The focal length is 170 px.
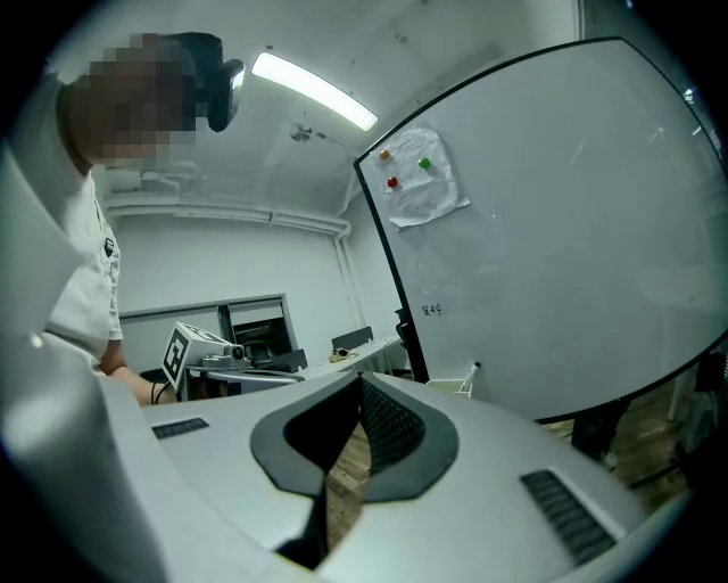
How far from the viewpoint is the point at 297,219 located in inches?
94.65

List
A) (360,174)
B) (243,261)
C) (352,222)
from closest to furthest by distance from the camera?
(360,174) < (243,261) < (352,222)

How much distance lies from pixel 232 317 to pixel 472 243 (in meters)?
2.469

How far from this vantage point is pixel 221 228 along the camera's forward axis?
1876 millimetres

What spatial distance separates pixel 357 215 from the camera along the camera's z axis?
3.006 m

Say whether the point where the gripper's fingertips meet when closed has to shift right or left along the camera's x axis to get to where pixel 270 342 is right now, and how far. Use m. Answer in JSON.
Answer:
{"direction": "left", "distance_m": 1.263}

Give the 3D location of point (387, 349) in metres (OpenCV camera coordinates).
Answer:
(0.325, 0.815, 2.281)

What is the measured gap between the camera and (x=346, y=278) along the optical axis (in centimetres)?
307.6

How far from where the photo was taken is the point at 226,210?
5.454 ft

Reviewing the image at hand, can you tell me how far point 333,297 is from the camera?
2800 millimetres

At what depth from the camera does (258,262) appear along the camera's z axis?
214.5 cm

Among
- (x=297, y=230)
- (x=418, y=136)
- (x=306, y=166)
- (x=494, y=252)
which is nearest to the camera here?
(x=494, y=252)

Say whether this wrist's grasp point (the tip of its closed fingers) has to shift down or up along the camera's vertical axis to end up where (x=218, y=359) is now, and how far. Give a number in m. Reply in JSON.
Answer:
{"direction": "down", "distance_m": 0.034}

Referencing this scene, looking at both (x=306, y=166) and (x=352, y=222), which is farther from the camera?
(x=352, y=222)

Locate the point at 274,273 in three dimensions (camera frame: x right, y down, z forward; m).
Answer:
(-1.251, -0.223, 2.257)

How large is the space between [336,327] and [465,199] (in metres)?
2.546

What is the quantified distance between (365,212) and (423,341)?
9.446 feet

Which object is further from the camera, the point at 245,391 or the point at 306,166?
the point at 306,166

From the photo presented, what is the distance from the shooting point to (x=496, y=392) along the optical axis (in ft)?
1.026

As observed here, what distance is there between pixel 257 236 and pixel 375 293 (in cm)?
205.1

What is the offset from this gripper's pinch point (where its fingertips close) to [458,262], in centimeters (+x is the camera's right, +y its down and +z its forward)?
(22.4, -11.5, 25.3)

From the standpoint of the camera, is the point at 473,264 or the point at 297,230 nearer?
the point at 473,264

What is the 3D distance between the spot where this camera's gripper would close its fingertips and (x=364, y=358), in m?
2.014

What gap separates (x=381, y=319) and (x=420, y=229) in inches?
99.86

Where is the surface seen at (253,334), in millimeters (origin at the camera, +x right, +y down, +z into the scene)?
(-1446, 582, 1990)

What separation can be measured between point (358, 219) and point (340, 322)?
1.858m

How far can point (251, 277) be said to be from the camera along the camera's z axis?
6.691 ft
